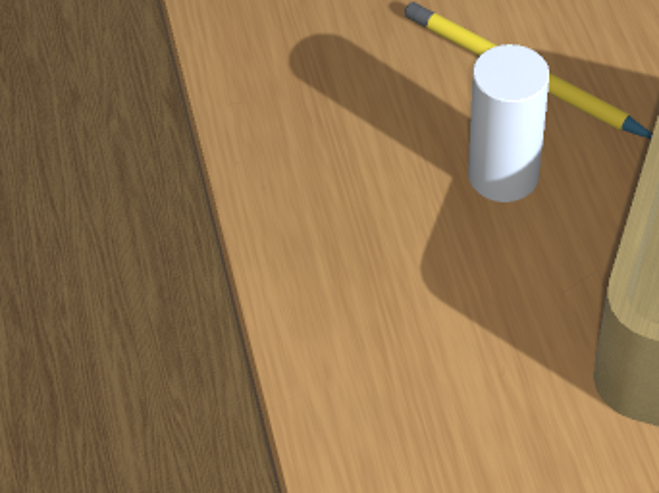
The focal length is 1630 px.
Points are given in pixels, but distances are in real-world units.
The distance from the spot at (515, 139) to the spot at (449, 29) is 10.1 centimeters.
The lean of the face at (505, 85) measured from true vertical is 90 degrees.
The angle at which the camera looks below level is 55 degrees.
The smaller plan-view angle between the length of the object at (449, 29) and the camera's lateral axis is 38 degrees.
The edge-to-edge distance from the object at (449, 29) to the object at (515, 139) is 3.3 centimeters.
